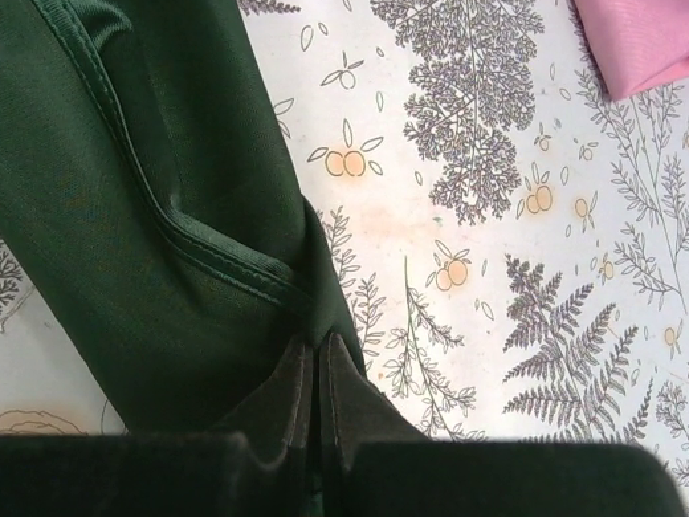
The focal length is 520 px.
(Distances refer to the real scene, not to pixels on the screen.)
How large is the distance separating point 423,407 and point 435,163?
0.096 meters

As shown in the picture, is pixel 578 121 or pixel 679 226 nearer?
pixel 578 121

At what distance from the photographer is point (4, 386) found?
5.46 inches

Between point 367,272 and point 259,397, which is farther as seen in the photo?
point 367,272

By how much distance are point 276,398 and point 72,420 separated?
86mm

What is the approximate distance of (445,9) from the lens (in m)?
0.220

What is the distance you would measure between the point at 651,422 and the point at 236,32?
0.847 feet

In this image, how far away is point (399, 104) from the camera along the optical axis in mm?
206

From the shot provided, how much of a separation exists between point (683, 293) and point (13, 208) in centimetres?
30.3

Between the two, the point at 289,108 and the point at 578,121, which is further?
the point at 578,121

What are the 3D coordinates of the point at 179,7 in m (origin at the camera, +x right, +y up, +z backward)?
(-0.047, 0.071, -0.148)

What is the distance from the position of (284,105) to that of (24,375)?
0.119 metres

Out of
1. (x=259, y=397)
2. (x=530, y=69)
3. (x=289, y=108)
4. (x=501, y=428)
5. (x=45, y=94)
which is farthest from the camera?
(x=530, y=69)

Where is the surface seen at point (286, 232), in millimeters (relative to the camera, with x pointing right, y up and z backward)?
(-17, 7, -151)

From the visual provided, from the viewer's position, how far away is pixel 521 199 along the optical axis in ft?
0.758

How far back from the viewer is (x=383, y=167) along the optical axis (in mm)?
200

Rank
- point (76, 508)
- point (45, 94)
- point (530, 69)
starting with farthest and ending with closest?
point (530, 69) > point (45, 94) > point (76, 508)

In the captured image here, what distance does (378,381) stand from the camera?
0.192 meters

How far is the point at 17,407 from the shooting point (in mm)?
140

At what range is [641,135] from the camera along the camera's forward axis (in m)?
0.272

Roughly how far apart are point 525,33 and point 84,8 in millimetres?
184

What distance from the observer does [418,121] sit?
0.209 meters

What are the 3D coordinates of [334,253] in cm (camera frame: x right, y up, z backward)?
(-0.4, 0.2, -18.8)
